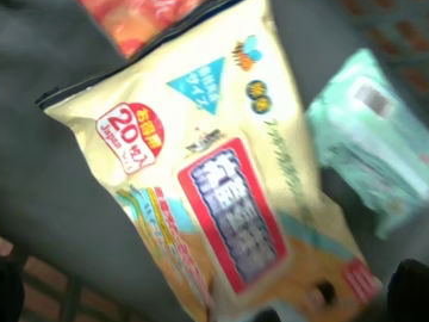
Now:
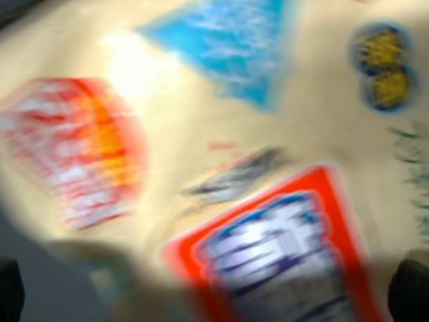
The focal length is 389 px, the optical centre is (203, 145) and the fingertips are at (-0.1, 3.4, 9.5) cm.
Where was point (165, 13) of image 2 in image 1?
[176, 77]
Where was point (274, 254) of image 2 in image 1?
[220, 175]
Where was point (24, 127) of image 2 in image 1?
[110, 124]
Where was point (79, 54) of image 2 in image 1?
[136, 93]
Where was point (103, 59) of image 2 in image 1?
[146, 95]
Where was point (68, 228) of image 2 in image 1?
[128, 172]
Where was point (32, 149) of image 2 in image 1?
[112, 136]
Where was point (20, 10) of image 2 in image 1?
[108, 75]
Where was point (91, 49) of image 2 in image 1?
[142, 91]
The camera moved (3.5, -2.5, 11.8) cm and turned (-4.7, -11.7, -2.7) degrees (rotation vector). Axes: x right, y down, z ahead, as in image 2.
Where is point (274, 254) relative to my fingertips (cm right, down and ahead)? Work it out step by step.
Match in image 1: (220, 175)
Lens distortion: small
With the camera's turn undone = (220, 175) rotated by (4.7, 11.7, 2.7) degrees = (301, 146)
Parallax in y = 146 − 254 = -108 px
Pixels from centre = 146 − 145 = 1 px
Depth = (focal length × move down − pixels from centre × move ahead) / parallax = (389 × (-2.5) − 1 × 11.8) / (-108) = (-972.5 − 11.8) / (-108) = -984.3 / (-108) = 9.1 cm
Right of the camera = (x − centre x) × depth / focal length = (274 − 203) × 9.1 / 389 = 1.7 cm
Down from the camera = (y − centre y) × depth / focal length = (254 − 145) × 9.1 / 389 = 2.5 cm
Offset = (right, down, depth) − fingertips = (1.7, 2.5, 9.1) − (-0.1, 3.4, 9.5) = (1.8, -0.9, -0.4) cm
Between the fingers? yes
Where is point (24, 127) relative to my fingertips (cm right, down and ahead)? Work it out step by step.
Match in image 1: (110, 124)
Lens distortion: small
With the camera's turn undone = (110, 124) rotated by (4.7, 11.7, 2.7) degrees = (193, 90)
Parallax in x = 193 − 24 = 169 px
Pixels from centre = 193 − 203 = -10 px
Depth = (focal length × move right − pixels from centre × move ahead) / parallax = (389 × 3.5 − (-10) × 11.8) / 169 = (1361.5 − (-118)) / 169 = 1479.5 / 169 = 8.8 cm
Right of the camera = (x − centre x) × depth / focal length = (24 − 203) × 8.8 / 389 = -4.0 cm
Down from the camera = (y − centre y) × depth / focal length = (127 − 145) × 8.8 / 389 = -0.4 cm
Offset = (right, down, depth) − fingertips = (-4.0, -0.4, 8.8) − (-0.1, 3.4, 9.5) = (-3.9, -3.8, -0.7) cm
Between the fingers? no
